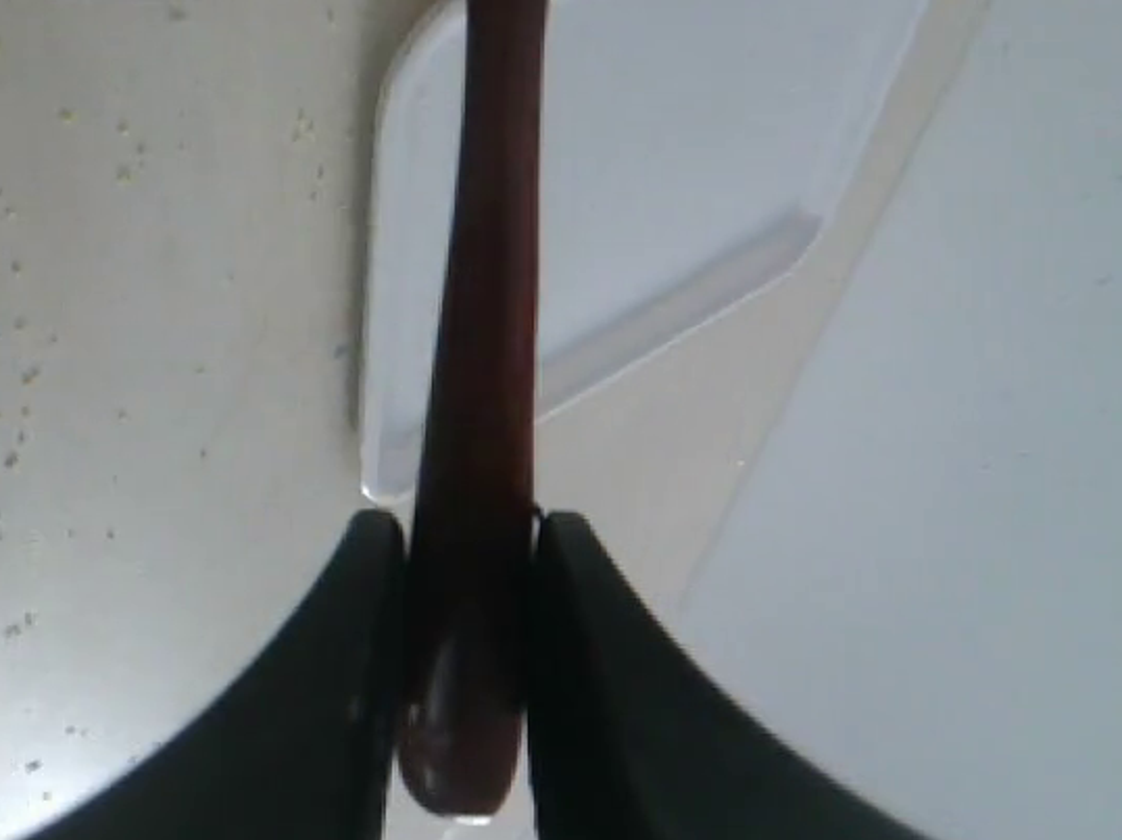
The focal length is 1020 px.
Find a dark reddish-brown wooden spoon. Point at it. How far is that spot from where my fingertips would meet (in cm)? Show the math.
Where the fingertips would meet: at (468, 588), depth ~ 12.0 cm
Dark reddish-brown wooden spoon: at (470, 551), depth ~ 10.8 cm
Ahead = object depth - fingertip depth = 10.8 - 12.0 = -1.2 cm
Right of the fingertips ~ 0.0 cm
Down from the fingertips ~ -0.7 cm
Total distance = sqrt(ahead**2 + right**2 + down**2) = sqrt((-1.2)**2 + 0.0**2 + (-0.7)**2) = 1.4 cm
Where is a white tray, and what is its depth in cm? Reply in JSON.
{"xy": [730, 36], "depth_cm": 34.1}
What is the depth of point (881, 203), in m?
0.537
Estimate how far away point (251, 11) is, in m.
0.214
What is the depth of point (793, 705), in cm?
71.2
